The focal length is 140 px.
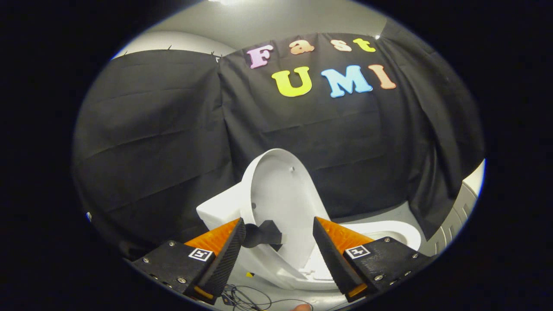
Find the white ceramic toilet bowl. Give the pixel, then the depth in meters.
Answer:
(389, 230), 0.345 meters

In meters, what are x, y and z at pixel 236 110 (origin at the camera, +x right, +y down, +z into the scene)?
(-0.385, -0.504, 1.121)

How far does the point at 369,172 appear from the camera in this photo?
1013 mm

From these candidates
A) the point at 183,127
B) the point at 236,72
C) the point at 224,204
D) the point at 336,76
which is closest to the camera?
the point at 224,204

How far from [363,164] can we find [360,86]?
2.538 ft

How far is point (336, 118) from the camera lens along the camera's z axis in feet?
3.35

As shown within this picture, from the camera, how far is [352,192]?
1.08 meters

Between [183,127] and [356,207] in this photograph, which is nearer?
[183,127]

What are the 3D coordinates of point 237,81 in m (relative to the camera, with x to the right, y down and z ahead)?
(-0.405, -0.851, 1.082)

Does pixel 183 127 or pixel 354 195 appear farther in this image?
pixel 354 195

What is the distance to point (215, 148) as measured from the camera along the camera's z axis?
3.330 feet

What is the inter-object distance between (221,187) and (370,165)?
120.2cm

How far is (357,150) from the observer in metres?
1.01

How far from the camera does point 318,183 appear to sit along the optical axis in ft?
3.72

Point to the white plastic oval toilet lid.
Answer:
(281, 194)

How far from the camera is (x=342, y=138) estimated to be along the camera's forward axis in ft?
3.39

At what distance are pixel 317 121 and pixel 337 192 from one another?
699 millimetres

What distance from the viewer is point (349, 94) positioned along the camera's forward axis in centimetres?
95.8

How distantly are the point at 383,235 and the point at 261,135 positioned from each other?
3.707 feet
